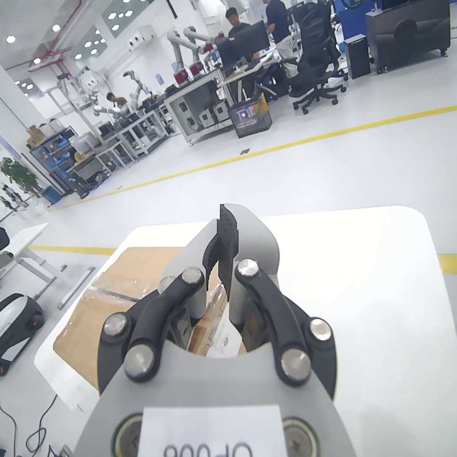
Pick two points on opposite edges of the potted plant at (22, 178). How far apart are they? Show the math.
Real span ≈ 107.2 cm
Edge pixels: (0, 162), (40, 191)
Span in pixels = √((40 - 0)² + (191 - 162)²) = 49 px
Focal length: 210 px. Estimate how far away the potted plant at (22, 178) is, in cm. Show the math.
Depth = focal length × real span / span in pixels = 210 × 107.2 / 49 = 459.4 cm
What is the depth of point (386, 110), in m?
1.863
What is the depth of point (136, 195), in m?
3.148
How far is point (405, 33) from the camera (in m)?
2.060
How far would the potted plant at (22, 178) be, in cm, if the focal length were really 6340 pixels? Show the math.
Depth = focal length × real span / span in pixels = 6340 × 107.2 / 49 = 13870.4 cm
